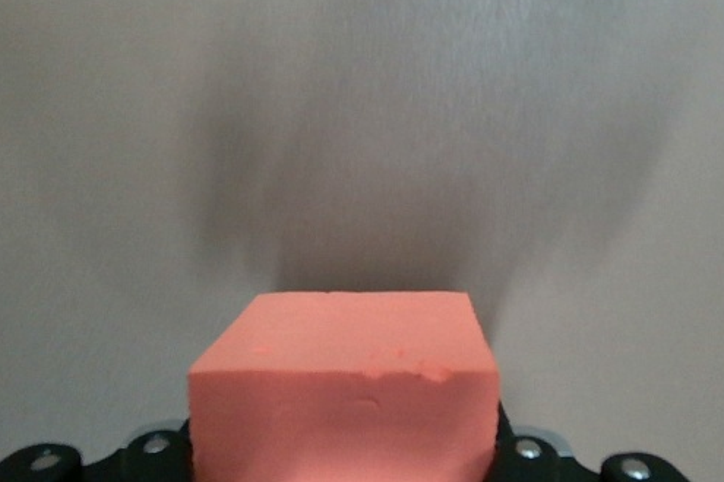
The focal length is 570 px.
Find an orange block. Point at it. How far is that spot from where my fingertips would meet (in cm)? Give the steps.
Where the fingertips would meet: at (358, 411), depth ≈ 16.4 cm
Orange block: at (345, 406), depth ≈ 11.1 cm
Ahead = object depth - fingertip depth = 11.1 - 16.4 = -5.3 cm
Right of the fingertips ≈ 0.1 cm
Down from the fingertips ≈ -2.1 cm
Total distance = sqrt(ahead^2 + right^2 + down^2) = sqrt((-5.3)^2 + 0.1^2 + (-2.1)^2) = 5.7 cm
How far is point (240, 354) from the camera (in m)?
0.119
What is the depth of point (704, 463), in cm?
18.9
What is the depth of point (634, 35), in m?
0.170
